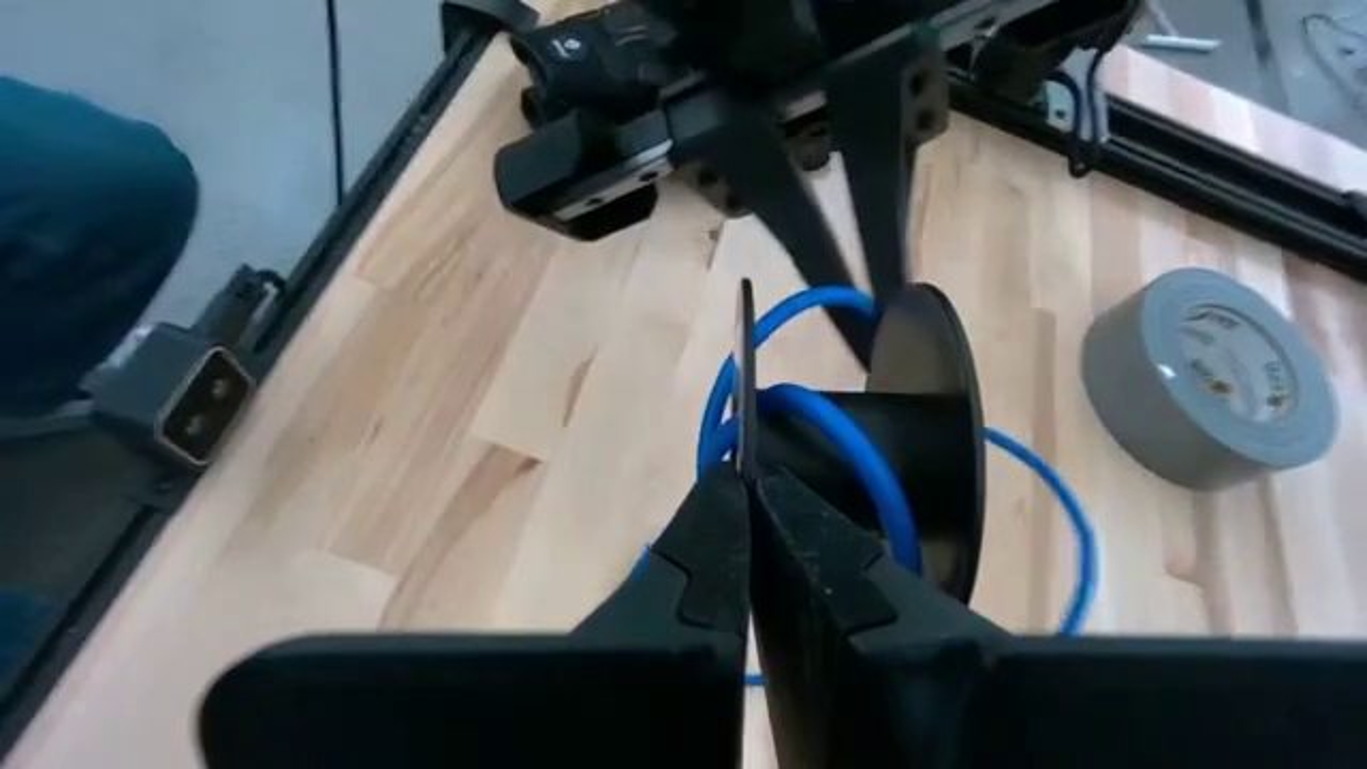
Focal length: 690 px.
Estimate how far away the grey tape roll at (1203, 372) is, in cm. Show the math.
Actual size ≈ 12.3 cm
Edges: (1142, 288), (1264, 471)
Size in the image = √((1264 - 1142)² + (471 - 288)²) = 220 px
Depth = focal length × actual size / size in the image = 690 × 12.3 / 220 = 38.6 cm
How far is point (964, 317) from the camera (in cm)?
44.9
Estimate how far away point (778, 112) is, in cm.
19.2
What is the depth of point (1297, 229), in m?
0.544
